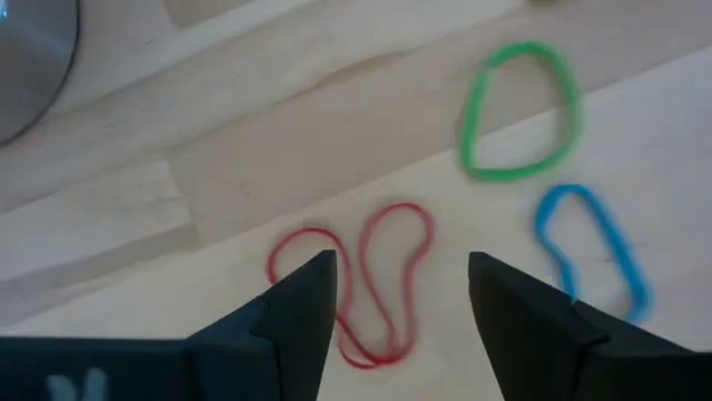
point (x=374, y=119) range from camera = 16.0 cm.
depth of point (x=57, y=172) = 15.5 cm.
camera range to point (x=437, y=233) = 16.1 cm.
